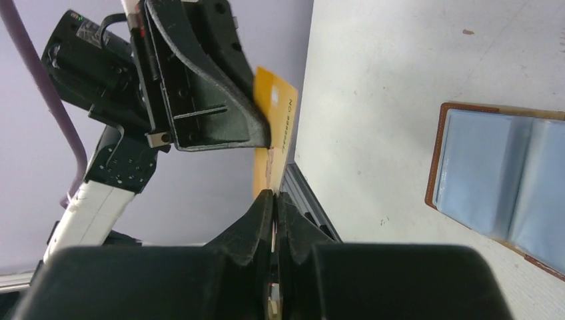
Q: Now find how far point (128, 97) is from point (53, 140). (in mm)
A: 487 mm
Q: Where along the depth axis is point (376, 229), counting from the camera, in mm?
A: 397 mm
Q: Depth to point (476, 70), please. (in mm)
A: 242 mm
